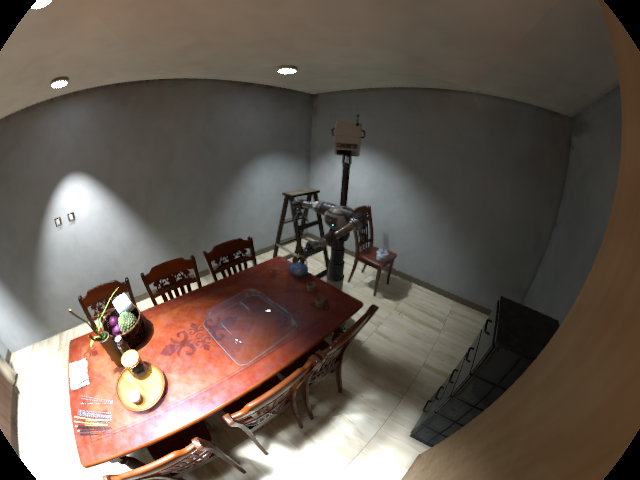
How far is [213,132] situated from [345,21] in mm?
1940

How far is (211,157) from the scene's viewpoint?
2.324 m

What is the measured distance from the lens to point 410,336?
1984 millimetres

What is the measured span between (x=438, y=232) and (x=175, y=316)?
2.711m

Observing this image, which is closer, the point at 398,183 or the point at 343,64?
the point at 343,64

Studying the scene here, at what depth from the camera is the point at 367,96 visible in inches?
98.38

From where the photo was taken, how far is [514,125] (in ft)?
4.754

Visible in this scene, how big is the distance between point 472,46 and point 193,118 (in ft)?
8.742

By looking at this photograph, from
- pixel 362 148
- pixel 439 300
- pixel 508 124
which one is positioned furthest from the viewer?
pixel 362 148

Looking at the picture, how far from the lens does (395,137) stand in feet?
8.058

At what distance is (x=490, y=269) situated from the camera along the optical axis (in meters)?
2.061

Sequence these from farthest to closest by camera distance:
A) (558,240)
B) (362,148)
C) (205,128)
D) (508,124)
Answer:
1. (362,148)
2. (205,128)
3. (508,124)
4. (558,240)

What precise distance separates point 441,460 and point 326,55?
282.9cm

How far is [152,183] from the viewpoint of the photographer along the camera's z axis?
1.891 metres

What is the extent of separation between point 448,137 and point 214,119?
2.679m

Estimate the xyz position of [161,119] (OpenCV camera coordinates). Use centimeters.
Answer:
(-167.4, -127.2, 170.5)

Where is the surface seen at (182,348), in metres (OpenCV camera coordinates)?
(-0.698, 0.551, 0.894)

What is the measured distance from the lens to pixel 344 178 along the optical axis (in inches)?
61.17

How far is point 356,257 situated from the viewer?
2.634 m

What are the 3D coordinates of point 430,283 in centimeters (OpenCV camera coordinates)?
(146.0, 57.5, 267.6)

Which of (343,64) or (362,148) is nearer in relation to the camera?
(343,64)

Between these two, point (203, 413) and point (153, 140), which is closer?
point (203, 413)

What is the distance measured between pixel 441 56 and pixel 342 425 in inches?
109.47
